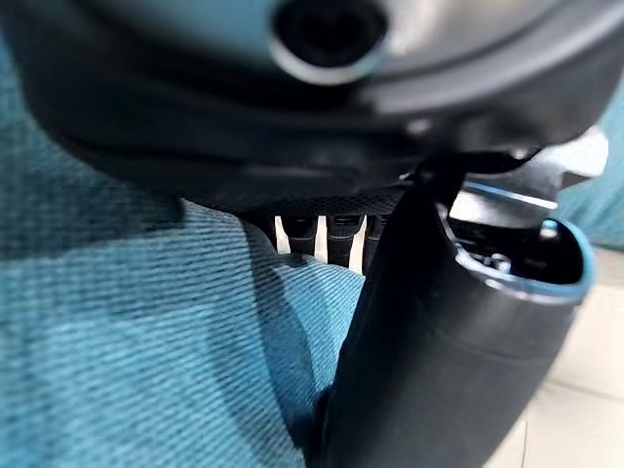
depth reading for the surface at (x=224, y=325) = 70 mm
depth reading for the surface at (x=148, y=178) = 61 mm
depth reading for the surface at (x=331, y=168) = 58 mm
depth reading for the surface at (x=529, y=205) = 56 mm
